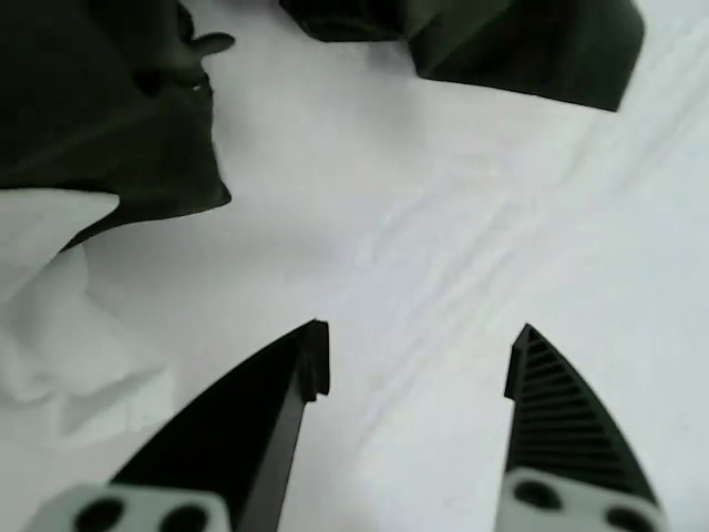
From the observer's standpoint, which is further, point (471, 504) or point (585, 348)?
point (471, 504)

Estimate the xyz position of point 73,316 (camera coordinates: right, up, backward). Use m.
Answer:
(-0.095, -0.017, -0.170)

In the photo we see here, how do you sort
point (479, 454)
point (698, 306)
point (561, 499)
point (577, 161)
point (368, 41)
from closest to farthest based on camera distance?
point (561, 499) < point (368, 41) < point (577, 161) < point (698, 306) < point (479, 454)

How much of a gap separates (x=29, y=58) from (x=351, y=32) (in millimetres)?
79

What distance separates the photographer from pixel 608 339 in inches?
7.48

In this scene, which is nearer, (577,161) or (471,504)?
(577,161)

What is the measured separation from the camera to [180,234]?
0.540 feet

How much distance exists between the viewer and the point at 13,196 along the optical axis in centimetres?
11.6

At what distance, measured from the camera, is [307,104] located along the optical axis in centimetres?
14.5

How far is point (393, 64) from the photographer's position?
140 millimetres

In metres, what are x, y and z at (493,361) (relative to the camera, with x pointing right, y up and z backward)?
(0.054, -0.037, -0.194)

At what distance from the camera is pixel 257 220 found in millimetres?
163

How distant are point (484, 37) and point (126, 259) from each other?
0.13 metres

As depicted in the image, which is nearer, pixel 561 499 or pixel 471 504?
pixel 561 499

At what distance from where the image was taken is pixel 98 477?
220 millimetres

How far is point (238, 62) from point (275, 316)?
0.09 meters

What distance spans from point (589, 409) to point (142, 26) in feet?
0.34

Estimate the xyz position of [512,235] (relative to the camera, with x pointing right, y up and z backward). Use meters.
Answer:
(0.053, 0.011, -0.167)

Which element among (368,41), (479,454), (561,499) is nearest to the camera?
(561,499)

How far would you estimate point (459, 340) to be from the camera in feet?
0.62

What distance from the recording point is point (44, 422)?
16.9 centimetres

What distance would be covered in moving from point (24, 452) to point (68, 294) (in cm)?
9.4

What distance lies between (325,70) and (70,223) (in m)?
0.08
